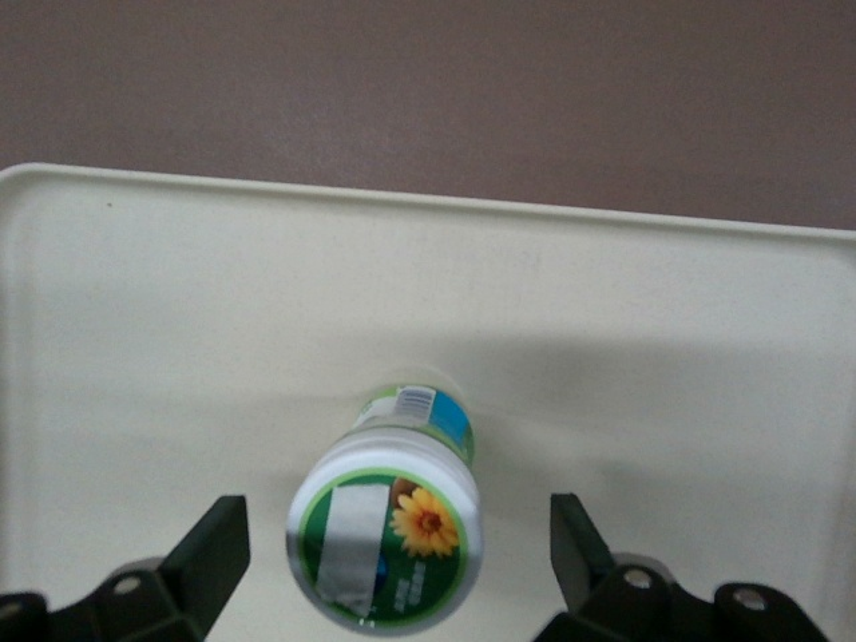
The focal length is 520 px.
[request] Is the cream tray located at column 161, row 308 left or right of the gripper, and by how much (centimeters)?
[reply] 11.1 centimeters left
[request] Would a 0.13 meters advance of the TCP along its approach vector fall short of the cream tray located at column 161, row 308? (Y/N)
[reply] N
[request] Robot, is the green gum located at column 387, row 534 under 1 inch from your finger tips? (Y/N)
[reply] Y
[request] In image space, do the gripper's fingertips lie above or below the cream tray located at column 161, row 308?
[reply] below
